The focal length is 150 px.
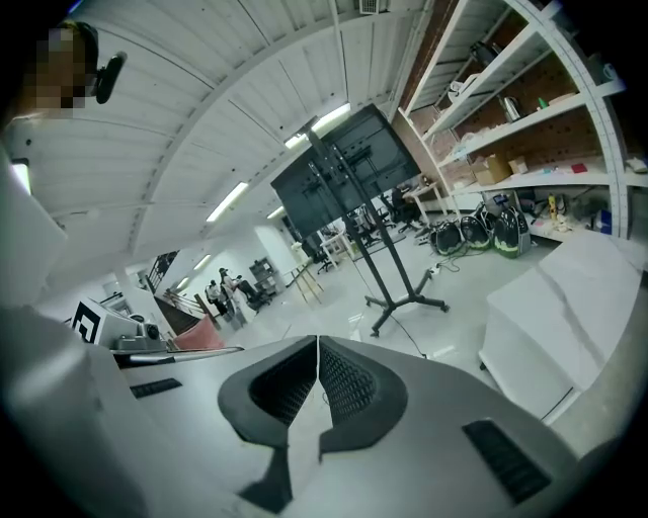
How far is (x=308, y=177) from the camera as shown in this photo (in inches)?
47.55

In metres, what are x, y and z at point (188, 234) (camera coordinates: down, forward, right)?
(-0.734, 3.347, -3.496)

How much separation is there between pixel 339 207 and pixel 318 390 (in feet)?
4.623

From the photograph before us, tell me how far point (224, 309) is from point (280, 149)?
4894 millimetres

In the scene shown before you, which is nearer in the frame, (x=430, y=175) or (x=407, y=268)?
(x=407, y=268)

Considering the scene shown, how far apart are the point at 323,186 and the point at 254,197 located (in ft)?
11.467

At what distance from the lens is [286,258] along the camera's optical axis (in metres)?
5.075

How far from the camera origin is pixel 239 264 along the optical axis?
16.003 feet

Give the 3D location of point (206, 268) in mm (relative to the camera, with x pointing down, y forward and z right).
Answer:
(249, 4771, -4065)

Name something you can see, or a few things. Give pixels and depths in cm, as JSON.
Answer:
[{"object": "screen", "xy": [348, 166], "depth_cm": 101.3}]

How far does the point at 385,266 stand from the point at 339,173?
69.40 inches

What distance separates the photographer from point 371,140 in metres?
0.980

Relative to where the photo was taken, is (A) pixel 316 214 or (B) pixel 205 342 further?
(B) pixel 205 342

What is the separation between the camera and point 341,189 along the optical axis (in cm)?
116.9

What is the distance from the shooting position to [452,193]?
1.665 meters

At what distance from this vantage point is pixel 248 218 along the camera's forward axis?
188.57 inches

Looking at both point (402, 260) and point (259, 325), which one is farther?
point (259, 325)

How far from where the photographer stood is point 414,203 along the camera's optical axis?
10.102 ft
